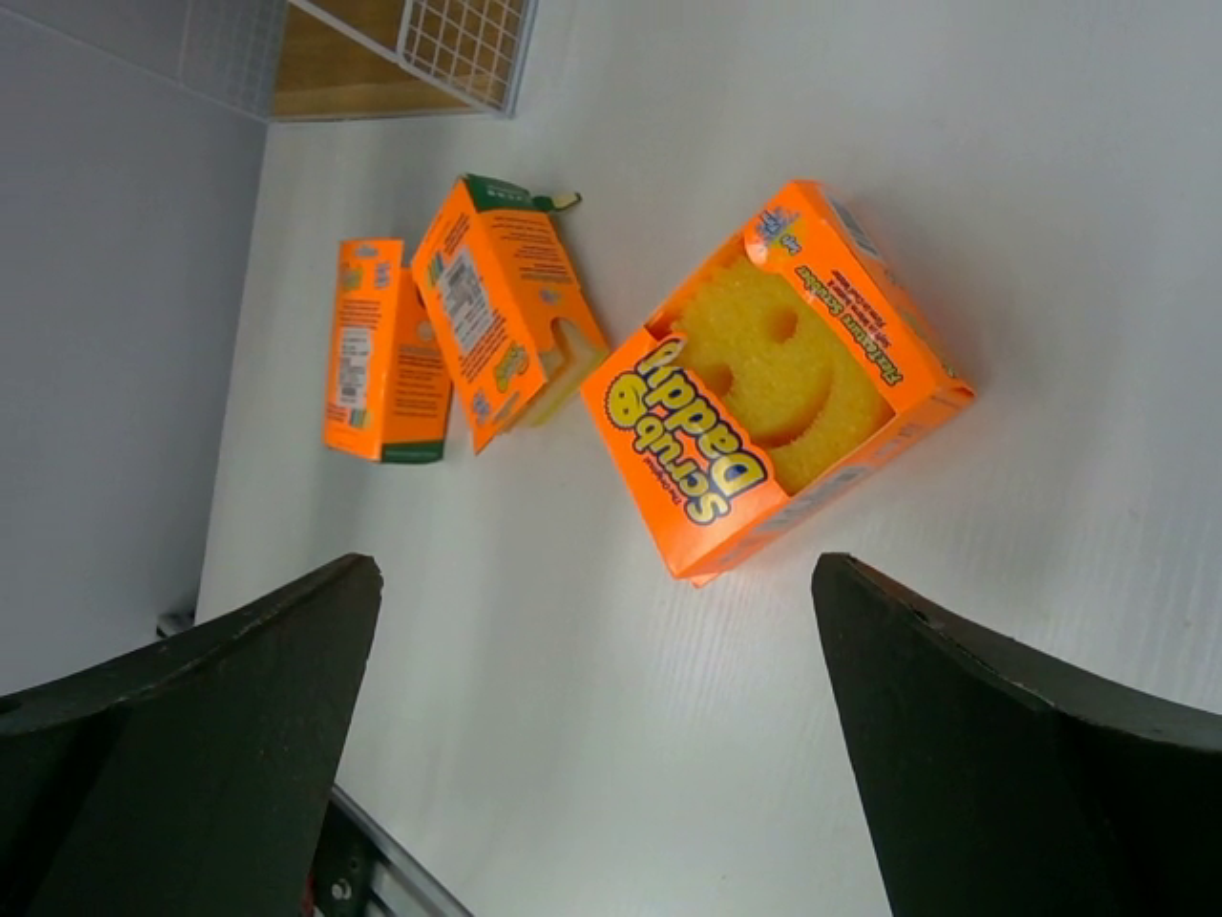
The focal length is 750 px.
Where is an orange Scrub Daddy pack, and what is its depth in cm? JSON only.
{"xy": [791, 367], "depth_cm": 28.8}
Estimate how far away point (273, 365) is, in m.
0.628
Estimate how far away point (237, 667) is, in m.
0.093
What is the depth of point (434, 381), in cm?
46.2
